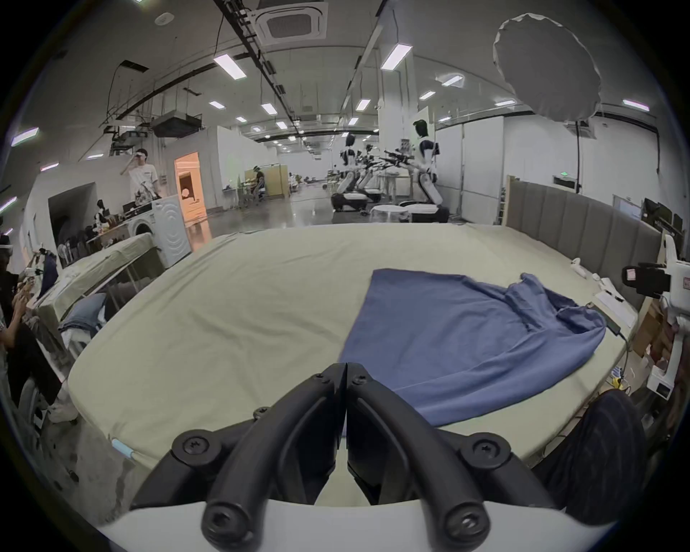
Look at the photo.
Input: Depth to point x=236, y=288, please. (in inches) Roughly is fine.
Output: It's roughly 20in from the lens.
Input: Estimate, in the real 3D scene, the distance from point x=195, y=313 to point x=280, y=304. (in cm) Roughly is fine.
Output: 23cm or so.
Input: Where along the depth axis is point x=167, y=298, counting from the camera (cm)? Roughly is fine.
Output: That's 47cm.
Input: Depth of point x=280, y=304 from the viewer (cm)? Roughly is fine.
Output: Close to 44cm.
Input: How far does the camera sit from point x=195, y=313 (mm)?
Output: The depth is 409mm.
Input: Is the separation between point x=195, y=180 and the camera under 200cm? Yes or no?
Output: No.
